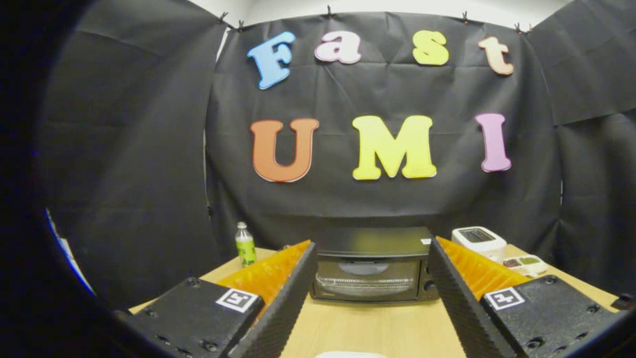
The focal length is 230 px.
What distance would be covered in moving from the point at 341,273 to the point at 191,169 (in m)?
0.805

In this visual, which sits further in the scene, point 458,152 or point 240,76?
point 240,76

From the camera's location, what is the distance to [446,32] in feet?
2.671

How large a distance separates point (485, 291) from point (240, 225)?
708 mm

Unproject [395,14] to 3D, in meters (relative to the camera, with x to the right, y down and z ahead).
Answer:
(0.366, -1.046, 0.863)

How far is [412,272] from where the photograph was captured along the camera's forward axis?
44.7cm

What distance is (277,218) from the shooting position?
940 mm

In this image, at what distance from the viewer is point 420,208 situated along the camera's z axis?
824mm

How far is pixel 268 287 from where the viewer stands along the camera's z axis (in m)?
0.098

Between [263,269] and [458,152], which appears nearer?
[263,269]

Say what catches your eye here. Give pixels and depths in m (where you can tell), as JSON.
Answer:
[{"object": "black toaster oven", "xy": [371, 265], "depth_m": 0.465}, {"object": "small green bottle", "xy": [245, 243], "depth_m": 0.674}, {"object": "wooden table", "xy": [373, 333]}]

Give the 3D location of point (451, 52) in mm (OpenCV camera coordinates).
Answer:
(645, -736, 813)

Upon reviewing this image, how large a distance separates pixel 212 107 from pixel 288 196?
0.629 m

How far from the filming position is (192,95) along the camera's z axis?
34.74 inches

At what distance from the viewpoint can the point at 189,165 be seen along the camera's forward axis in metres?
0.896

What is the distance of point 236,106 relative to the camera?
3.230 feet

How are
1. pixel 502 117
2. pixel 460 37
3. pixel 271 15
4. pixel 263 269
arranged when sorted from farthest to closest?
pixel 271 15 → pixel 460 37 → pixel 502 117 → pixel 263 269

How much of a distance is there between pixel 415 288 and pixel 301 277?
471 mm
